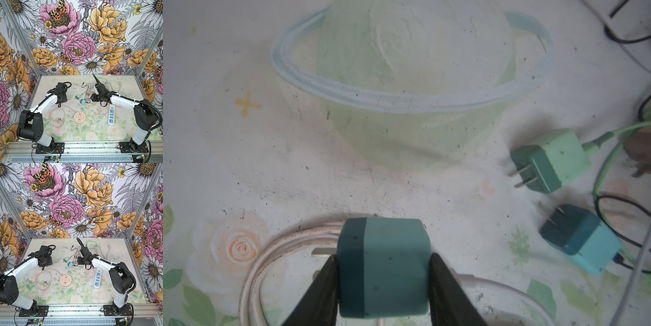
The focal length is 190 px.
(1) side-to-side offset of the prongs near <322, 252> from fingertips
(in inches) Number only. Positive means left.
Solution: +2.4
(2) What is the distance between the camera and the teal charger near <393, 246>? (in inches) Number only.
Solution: 3.2
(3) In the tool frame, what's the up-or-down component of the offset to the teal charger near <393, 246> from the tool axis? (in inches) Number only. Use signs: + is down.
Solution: -0.7
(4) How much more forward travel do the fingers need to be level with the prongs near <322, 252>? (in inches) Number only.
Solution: 2.6
